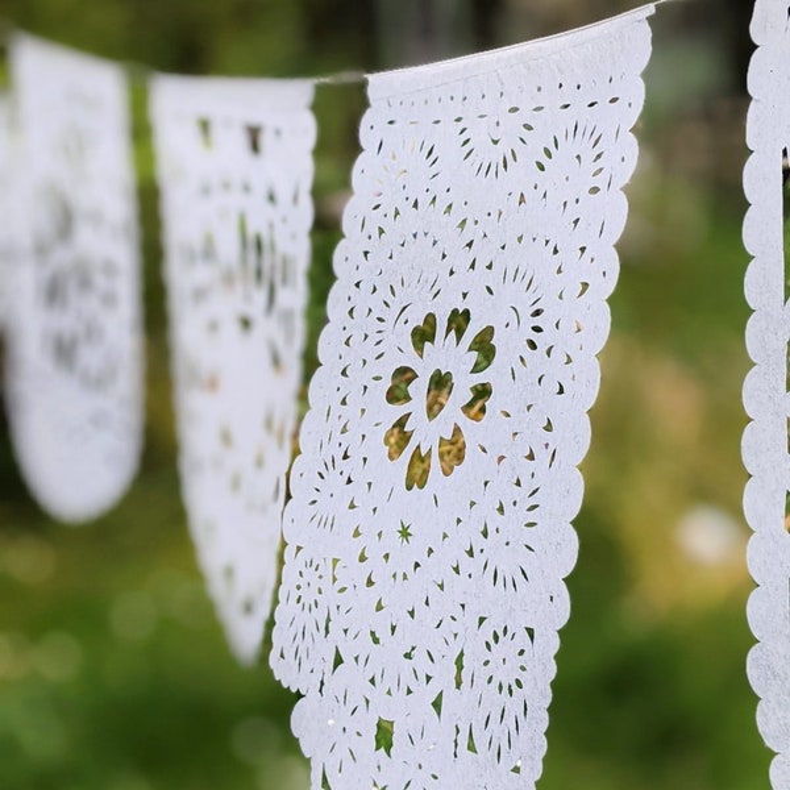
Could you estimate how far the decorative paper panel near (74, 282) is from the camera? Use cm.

Approximately 91.9 centimetres.

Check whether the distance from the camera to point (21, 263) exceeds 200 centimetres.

no

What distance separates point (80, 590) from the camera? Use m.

Estimated at 1.159 metres.

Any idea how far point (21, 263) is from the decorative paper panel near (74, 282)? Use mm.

~77 millimetres

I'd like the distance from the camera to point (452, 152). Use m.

0.567 metres, roughly.

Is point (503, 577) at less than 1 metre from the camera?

yes

